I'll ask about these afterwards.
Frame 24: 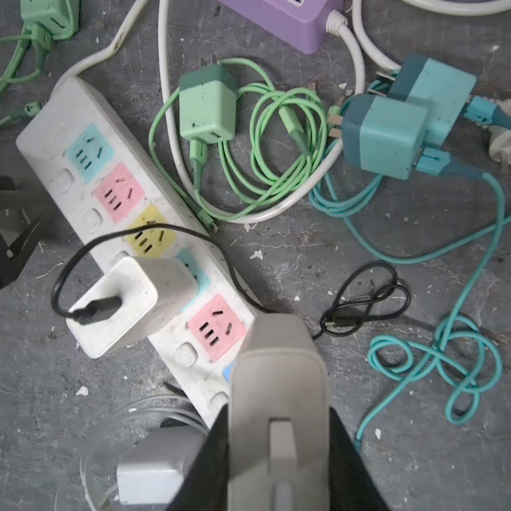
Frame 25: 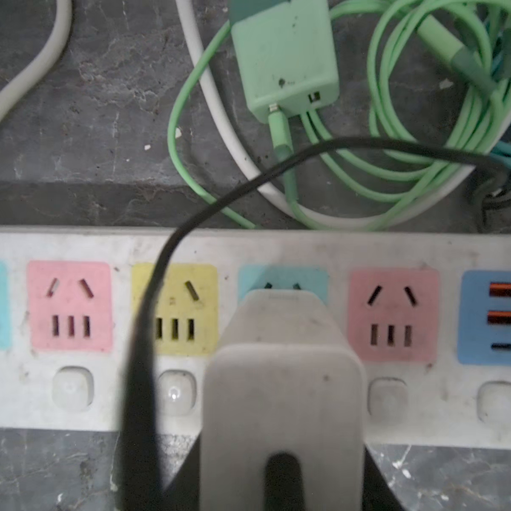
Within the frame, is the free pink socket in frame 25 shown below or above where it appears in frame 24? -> below
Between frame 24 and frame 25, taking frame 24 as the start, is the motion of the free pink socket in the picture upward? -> no
